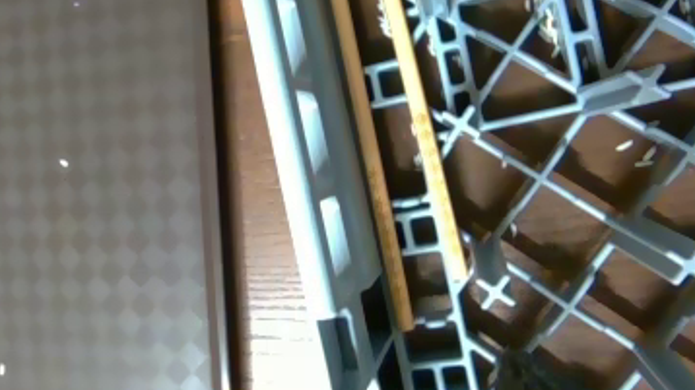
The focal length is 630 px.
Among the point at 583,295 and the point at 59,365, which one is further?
the point at 59,365

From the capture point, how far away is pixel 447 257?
28.0 centimetres

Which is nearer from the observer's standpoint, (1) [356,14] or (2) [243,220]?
(1) [356,14]

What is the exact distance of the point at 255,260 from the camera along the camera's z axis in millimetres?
317

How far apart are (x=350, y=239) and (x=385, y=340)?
0.05 metres

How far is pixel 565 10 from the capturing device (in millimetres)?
269

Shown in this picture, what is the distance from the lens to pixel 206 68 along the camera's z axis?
30.9 cm

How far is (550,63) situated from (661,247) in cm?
8.3

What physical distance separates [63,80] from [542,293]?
260 millimetres

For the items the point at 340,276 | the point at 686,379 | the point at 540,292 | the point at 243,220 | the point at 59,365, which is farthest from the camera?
the point at 59,365

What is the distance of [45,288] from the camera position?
33.7 centimetres

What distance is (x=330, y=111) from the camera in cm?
25.7

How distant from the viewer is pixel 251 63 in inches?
12.16

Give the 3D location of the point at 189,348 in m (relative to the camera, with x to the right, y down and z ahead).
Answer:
(-0.083, 0.081, 0.324)

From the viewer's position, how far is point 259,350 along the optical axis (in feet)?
1.05

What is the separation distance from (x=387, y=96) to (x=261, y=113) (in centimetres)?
6.4

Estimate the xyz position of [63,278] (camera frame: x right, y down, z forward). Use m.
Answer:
(-0.159, 0.047, 0.334)

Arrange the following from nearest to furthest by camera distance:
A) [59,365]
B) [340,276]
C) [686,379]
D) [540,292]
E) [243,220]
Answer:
1. [340,276]
2. [686,379]
3. [540,292]
4. [243,220]
5. [59,365]

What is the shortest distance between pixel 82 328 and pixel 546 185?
0.25 metres

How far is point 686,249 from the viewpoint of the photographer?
24.8 centimetres

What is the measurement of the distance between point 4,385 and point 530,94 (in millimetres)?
325

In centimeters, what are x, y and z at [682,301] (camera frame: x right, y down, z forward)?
(13.1, 4.2, 27.8)

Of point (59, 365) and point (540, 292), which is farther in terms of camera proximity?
point (59, 365)
